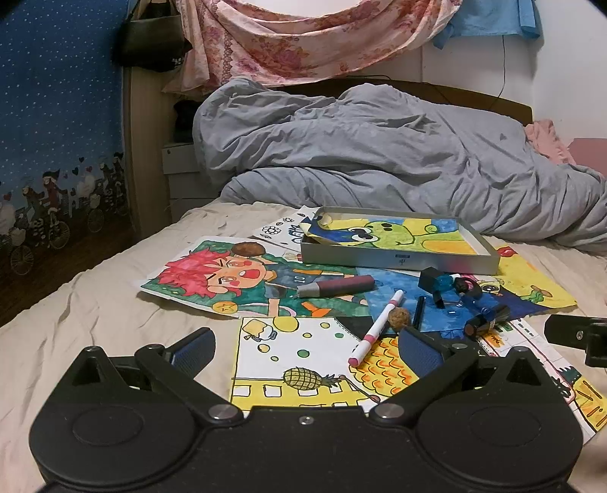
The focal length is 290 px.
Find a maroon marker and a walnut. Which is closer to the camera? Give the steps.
Maroon marker: at (336, 286), depth ≈ 39.1 cm
Walnut: at (398, 317), depth ≈ 30.3 cm
Compare the depths: 30.3 < 39.1
Answer: walnut
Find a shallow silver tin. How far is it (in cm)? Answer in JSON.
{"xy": [398, 262], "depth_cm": 45.3}
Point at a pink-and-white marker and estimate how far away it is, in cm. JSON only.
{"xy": [376, 326], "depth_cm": 30.4}
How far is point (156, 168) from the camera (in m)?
0.996
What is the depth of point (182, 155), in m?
1.011
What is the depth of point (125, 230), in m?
0.899
